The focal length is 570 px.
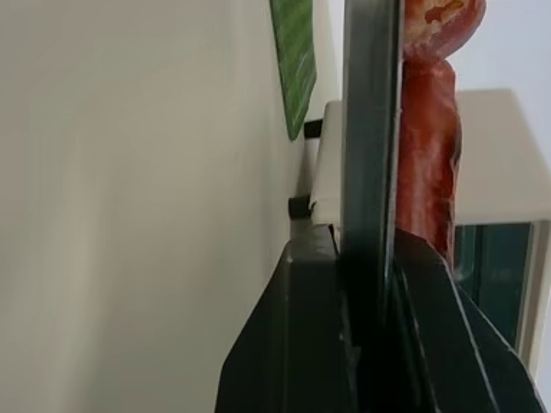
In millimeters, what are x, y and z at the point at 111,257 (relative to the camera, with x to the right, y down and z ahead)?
(-48, 15, 169)

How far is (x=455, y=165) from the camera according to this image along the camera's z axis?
11.3cm

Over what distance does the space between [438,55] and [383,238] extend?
0.209 feet

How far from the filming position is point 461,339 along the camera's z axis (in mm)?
62

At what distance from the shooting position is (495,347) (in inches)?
2.47

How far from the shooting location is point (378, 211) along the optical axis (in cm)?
6.8

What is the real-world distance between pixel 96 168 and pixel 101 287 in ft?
0.11

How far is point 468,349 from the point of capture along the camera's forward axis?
2.40 inches

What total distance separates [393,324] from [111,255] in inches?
4.71

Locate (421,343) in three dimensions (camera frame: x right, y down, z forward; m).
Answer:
(0.016, 0.015, 0.061)

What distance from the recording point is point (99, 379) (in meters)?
0.16

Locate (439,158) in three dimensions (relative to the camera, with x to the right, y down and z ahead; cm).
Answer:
(3.2, -0.9, 10.8)

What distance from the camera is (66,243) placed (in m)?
0.15

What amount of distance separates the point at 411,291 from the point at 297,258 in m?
0.01

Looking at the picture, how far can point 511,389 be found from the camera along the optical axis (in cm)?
6.0

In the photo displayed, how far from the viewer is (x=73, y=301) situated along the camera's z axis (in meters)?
0.15
